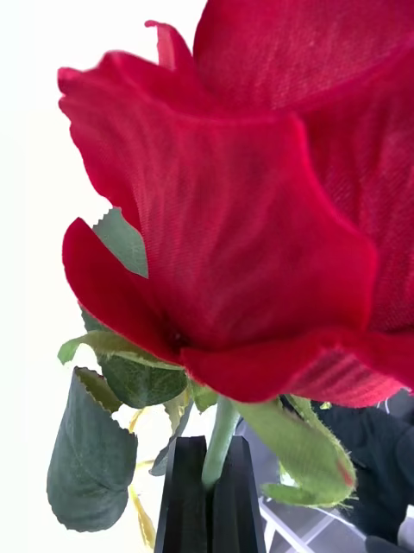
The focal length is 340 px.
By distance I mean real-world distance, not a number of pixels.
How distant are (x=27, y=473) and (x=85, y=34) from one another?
270 mm

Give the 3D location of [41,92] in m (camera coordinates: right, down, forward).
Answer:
(-0.083, -0.096, 0.173)

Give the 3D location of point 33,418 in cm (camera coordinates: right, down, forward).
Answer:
(-10.9, 9.1, 21.7)

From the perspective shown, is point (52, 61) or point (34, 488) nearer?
point (52, 61)

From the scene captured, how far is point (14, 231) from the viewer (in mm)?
182

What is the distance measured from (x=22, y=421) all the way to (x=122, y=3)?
10.04 inches

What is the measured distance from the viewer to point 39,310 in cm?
20.2

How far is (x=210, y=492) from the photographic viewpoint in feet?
0.290

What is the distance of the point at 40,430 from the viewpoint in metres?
0.222

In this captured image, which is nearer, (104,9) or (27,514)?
(104,9)

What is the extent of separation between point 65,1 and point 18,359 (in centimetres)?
19.5

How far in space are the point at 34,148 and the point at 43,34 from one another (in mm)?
55

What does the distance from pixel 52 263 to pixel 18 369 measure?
0.067 m

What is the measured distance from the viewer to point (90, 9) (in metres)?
0.179

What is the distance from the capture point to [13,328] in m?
0.194

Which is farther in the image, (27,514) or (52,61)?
(27,514)

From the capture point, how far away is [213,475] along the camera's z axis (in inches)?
3.51

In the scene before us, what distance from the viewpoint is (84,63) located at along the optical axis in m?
0.183

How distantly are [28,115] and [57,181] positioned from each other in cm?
3.4

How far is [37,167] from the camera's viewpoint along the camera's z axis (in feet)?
0.592

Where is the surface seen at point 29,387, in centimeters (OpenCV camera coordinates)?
(-10.8, 6.8, 21.0)
